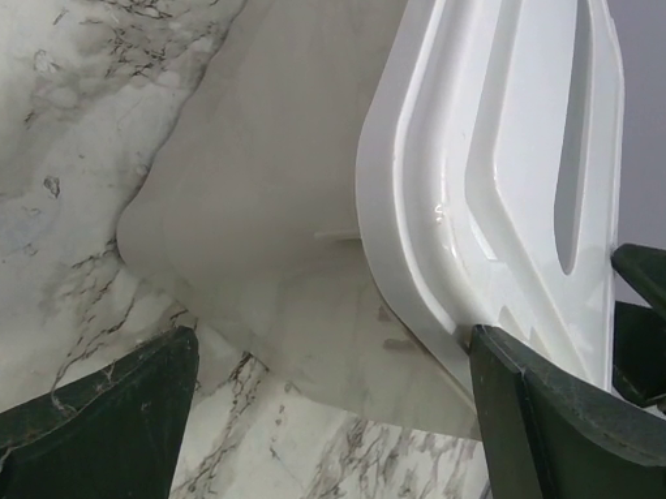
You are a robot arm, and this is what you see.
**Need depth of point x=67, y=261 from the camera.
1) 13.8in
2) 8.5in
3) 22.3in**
2)

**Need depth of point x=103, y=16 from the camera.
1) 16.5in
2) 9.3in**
2)

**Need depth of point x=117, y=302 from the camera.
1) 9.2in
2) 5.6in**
1)

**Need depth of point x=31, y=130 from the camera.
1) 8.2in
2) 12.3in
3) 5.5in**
1)

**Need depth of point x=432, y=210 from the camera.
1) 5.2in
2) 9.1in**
1)

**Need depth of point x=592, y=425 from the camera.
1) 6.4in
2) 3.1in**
2)

